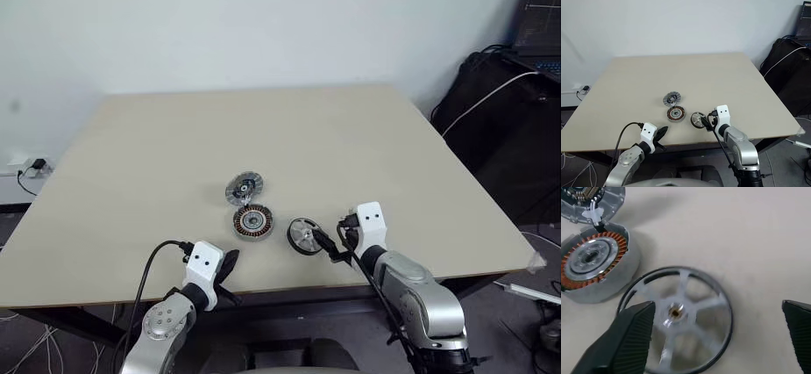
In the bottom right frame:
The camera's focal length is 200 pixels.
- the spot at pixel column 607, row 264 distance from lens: 20 cm
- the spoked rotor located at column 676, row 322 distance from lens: 14 cm
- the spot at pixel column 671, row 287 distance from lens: 19 cm
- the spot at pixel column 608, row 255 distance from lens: 21 cm
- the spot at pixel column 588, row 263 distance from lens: 20 cm
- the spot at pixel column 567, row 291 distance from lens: 18 cm
